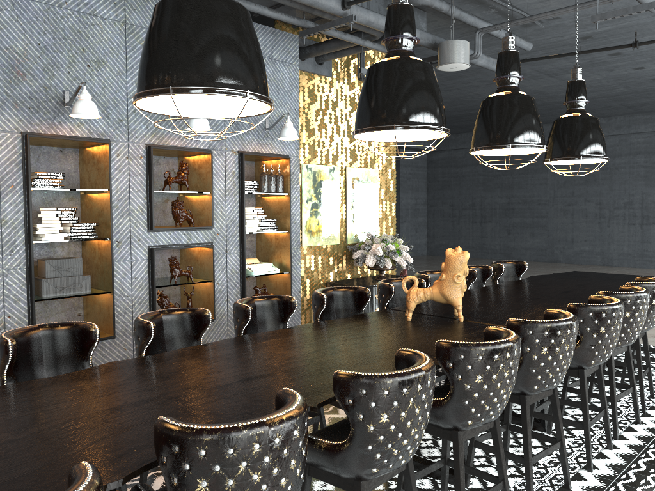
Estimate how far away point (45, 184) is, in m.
4.922
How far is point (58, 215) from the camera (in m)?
5.019
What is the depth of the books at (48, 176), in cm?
497.0
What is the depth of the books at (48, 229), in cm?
493.5
